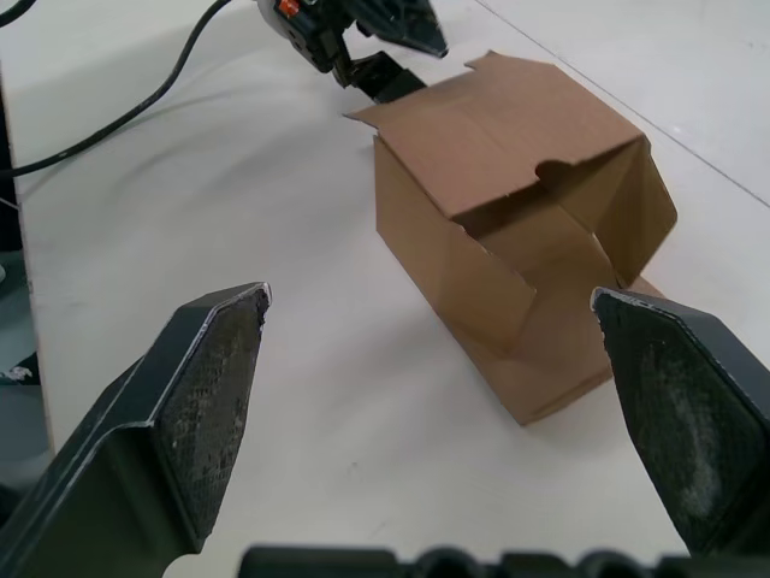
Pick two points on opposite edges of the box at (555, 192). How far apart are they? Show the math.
True size: about 12.1 cm
Opposite edges: (421, 289), (640, 132)
Size in the image = sqrt((640 - 421)^2 + (289 - 132)^2) = 269 px
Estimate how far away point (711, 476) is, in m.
0.065
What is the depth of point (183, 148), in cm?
30.9
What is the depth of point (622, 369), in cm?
9.0
